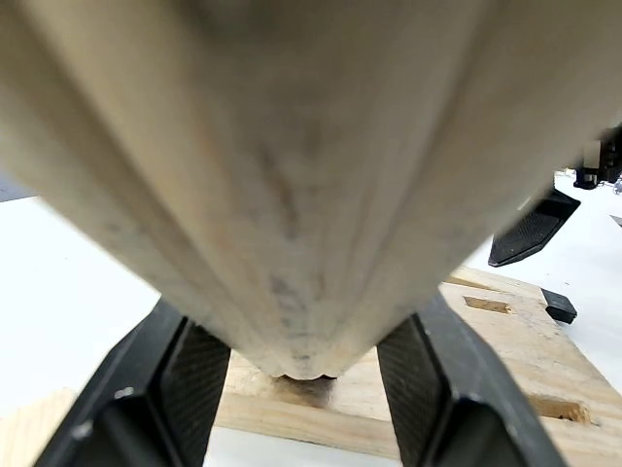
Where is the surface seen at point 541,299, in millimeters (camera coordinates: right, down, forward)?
(196, 42, 251)

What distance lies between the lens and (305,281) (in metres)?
0.051

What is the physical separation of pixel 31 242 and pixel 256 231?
0.319 meters

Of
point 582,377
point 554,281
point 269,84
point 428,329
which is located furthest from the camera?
point 554,281

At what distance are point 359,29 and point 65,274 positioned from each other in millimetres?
284

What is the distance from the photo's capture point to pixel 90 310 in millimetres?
203

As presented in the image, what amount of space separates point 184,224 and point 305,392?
85 millimetres

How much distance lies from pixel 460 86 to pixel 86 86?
0.117ft

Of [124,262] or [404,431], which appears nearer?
[124,262]

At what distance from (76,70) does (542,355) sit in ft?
0.651

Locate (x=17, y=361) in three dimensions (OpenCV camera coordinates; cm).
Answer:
(-16.5, 6.3, 16.2)

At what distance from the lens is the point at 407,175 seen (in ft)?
0.116

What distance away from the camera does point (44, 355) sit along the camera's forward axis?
0.169 m

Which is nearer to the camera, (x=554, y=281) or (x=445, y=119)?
(x=445, y=119)

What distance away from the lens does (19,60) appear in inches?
1.01

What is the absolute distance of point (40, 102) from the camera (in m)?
0.028

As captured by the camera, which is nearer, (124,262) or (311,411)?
(124,262)

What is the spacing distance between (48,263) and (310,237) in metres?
0.288

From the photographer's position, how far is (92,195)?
0.035 m

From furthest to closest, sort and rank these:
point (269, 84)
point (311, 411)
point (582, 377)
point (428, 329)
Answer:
point (582, 377)
point (311, 411)
point (428, 329)
point (269, 84)

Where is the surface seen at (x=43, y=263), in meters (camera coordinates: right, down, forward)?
(-0.215, 0.011, 0.236)

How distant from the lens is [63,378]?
0.522ft

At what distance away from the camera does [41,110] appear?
0.028 meters
